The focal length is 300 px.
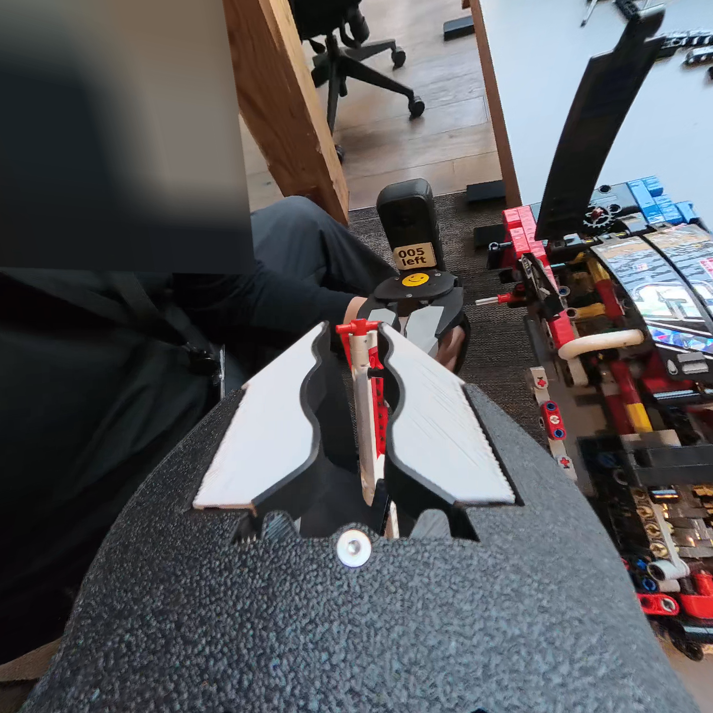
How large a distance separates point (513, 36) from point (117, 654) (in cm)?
52.5

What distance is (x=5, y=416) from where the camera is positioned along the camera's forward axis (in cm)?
19.7

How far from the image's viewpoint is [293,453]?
7.3 cm

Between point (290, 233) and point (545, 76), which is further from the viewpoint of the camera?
point (290, 233)

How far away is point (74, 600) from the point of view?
33.0cm

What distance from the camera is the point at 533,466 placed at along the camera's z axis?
0.070 meters

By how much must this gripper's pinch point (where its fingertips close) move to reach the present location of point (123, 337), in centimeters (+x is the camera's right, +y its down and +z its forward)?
(-21.1, -0.3, 11.9)

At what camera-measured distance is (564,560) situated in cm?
5.4

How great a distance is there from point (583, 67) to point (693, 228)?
25.3 cm

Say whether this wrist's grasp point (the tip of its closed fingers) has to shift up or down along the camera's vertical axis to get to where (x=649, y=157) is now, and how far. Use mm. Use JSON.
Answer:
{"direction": "up", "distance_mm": 148}

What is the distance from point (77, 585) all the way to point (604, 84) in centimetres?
55.4

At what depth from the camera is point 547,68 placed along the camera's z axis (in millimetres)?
300

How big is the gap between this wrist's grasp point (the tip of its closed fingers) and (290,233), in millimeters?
430

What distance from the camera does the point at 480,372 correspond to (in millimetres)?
872

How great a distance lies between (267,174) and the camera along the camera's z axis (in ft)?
4.636

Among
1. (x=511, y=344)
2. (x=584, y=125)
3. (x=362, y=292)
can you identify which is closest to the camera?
(x=584, y=125)

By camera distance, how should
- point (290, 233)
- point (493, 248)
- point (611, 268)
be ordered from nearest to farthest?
1. point (611, 268)
2. point (493, 248)
3. point (290, 233)

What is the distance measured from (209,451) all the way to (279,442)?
0.017m

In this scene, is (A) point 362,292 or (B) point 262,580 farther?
(A) point 362,292

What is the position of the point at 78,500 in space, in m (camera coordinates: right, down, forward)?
(-0.229, 0.119, 0.246)

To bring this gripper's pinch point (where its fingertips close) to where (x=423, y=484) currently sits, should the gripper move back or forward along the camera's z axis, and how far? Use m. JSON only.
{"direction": "back", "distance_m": 0.086}

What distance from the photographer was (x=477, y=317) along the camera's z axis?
92.7cm

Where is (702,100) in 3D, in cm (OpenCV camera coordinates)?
(28.9, -21.4, 25.0)

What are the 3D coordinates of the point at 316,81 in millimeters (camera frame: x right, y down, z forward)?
(-171, -1172, 1273)

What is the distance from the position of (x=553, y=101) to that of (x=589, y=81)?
0.767 feet

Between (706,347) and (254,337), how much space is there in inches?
16.10

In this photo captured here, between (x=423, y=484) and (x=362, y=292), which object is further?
(x=362, y=292)
